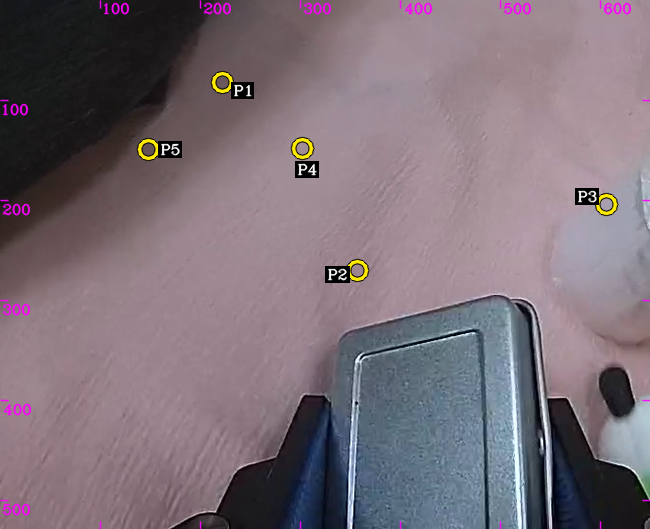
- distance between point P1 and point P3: 4.2 in
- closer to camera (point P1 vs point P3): point P3
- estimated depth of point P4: 6.2 in
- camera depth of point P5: 5.8 in
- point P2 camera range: 5.7 in
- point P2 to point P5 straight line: 2.4 in
